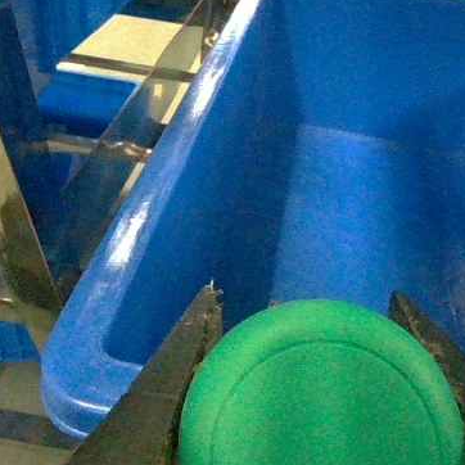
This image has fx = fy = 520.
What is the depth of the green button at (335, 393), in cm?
7.1
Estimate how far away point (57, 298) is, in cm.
35.7
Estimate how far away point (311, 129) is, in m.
0.604
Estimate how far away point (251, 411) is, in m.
0.067
